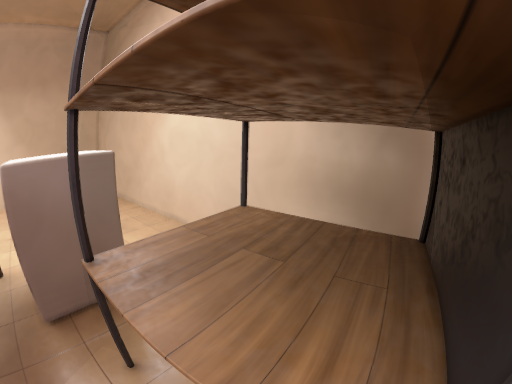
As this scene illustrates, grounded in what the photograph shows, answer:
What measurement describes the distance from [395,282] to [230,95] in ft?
1.638

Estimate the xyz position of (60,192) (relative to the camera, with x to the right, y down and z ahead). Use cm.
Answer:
(-72.6, 0.2, 63.0)

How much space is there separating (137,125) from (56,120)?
1.577 metres

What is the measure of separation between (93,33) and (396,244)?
13.948 feet

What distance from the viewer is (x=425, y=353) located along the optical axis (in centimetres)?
20.7

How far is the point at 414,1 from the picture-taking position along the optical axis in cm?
6.5

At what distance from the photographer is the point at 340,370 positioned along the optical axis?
0.216 m

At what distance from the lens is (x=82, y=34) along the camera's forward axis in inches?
12.15

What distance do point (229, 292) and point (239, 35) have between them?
1.286 ft

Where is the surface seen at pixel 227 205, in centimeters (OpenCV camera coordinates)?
(-19.6, 9.3, 155.9)

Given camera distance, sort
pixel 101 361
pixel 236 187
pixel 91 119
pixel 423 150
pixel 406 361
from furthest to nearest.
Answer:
pixel 91 119 > pixel 236 187 > pixel 423 150 > pixel 101 361 > pixel 406 361

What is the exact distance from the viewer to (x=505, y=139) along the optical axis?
0.156 metres

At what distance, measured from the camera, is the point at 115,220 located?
2.798 ft

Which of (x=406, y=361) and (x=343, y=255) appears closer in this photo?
(x=406, y=361)

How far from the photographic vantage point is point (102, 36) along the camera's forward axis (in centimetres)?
241.3

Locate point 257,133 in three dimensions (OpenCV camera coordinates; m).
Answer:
(0.009, -0.349, 1.334)

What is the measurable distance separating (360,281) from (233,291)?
261 millimetres

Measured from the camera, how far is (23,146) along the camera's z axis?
185.2 cm

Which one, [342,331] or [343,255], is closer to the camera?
[342,331]

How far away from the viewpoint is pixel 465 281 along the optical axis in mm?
226

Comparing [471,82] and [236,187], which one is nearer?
[471,82]

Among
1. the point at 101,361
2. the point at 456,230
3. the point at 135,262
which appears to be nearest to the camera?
the point at 456,230

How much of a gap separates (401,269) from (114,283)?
0.634 metres
